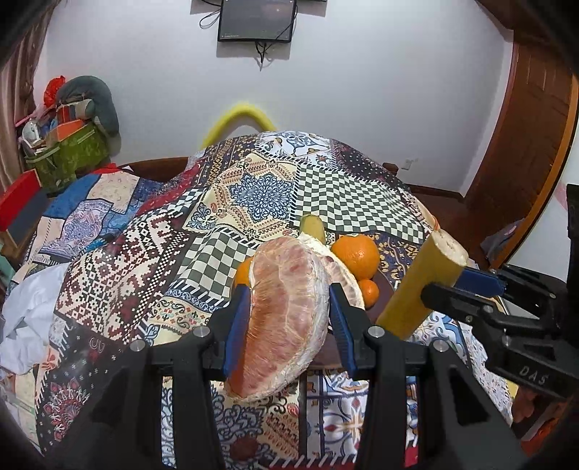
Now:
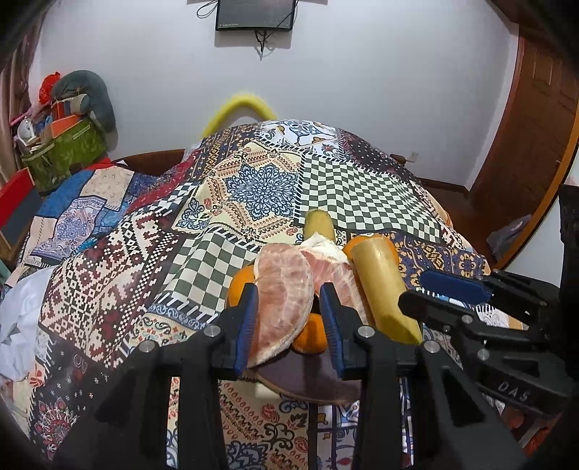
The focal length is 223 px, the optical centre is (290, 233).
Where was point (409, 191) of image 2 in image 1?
[397, 197]
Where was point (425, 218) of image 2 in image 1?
[409, 221]
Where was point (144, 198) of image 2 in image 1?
[152, 202]
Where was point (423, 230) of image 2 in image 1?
[407, 232]
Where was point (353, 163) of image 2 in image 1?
[344, 172]
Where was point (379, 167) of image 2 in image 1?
[368, 175]
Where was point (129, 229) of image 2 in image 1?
[144, 228]
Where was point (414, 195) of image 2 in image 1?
[401, 201]
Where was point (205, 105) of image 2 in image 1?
[207, 114]
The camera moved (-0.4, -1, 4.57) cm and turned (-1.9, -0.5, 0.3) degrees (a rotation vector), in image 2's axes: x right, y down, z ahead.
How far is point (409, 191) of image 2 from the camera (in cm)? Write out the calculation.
In image 1: (397, 197)
Lens distortion: too large to triangulate
Depth ≈ 44.6 cm
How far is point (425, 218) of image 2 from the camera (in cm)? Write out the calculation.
In image 1: (409, 221)
Lens distortion: too large to triangulate
Depth ≈ 34.9 cm
